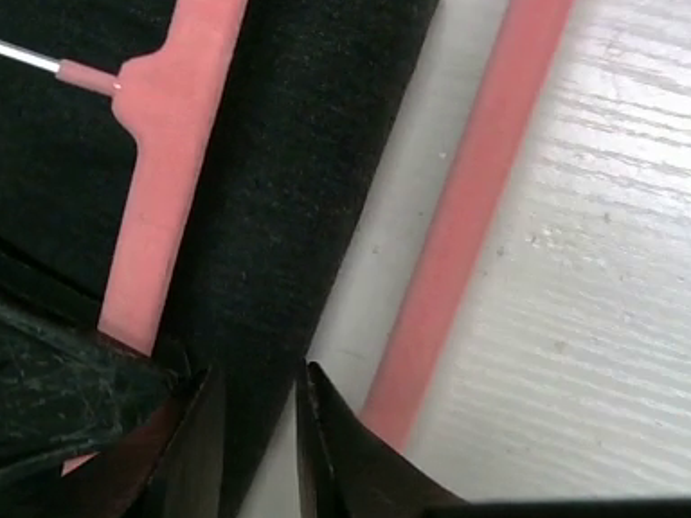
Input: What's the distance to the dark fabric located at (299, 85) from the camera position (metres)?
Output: around 0.157 m
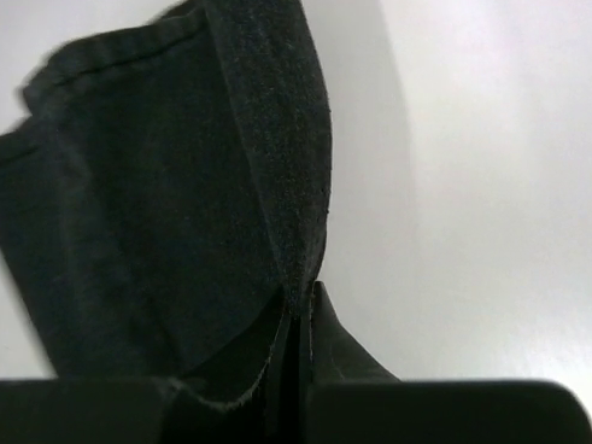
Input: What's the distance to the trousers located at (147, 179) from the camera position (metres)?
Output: around 0.226 m
